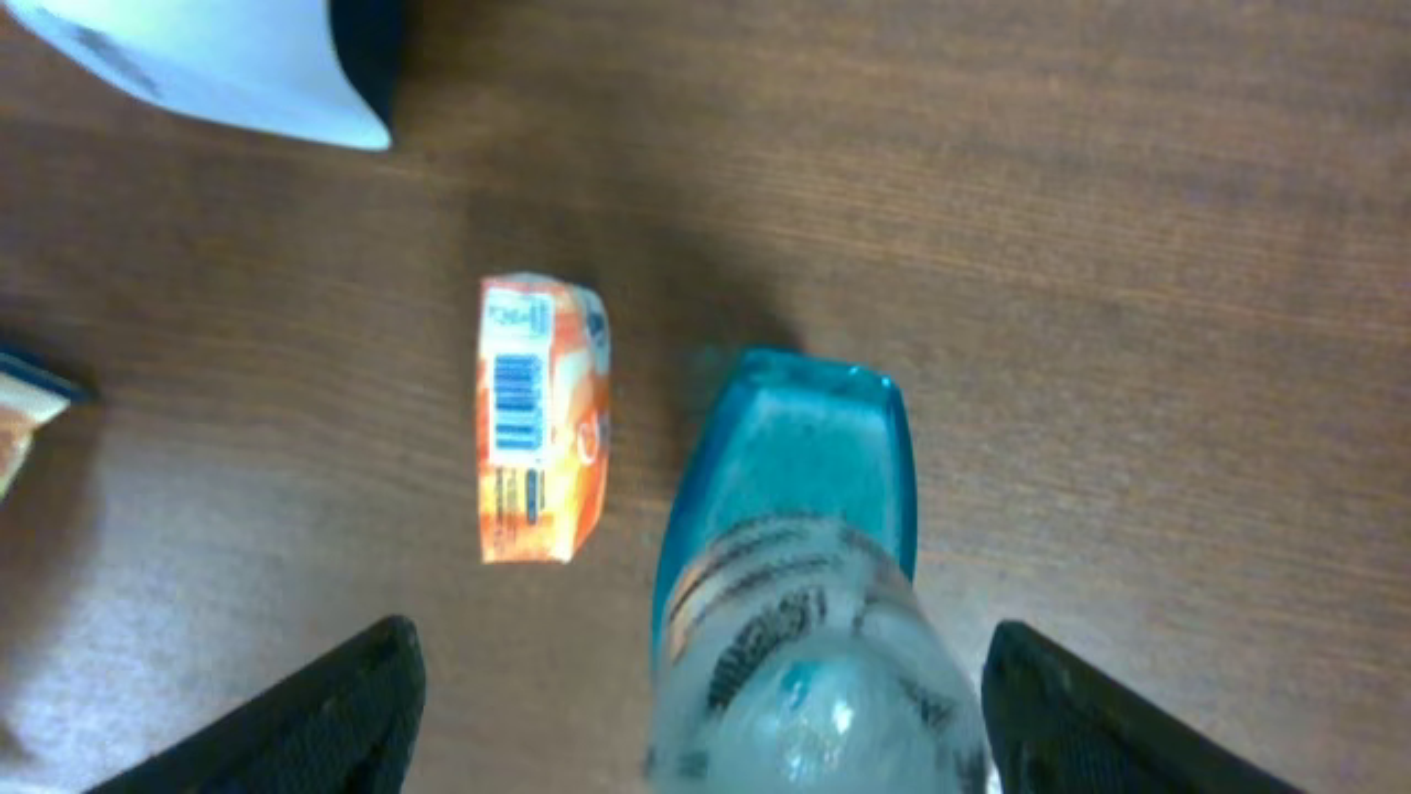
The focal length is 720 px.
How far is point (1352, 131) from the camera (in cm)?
22.2
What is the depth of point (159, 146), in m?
0.24
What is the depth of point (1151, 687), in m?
0.24
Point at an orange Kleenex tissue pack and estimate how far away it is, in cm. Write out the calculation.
Pixel: (545, 345)
Edge pixels: (543, 276), (543, 559)
Size in the image = 559 - 276 = 283 px
Real size: about 7.4 cm
Distance = focal length * real size / size in the image = 720 * 7.4 / 283 = 18.8 cm
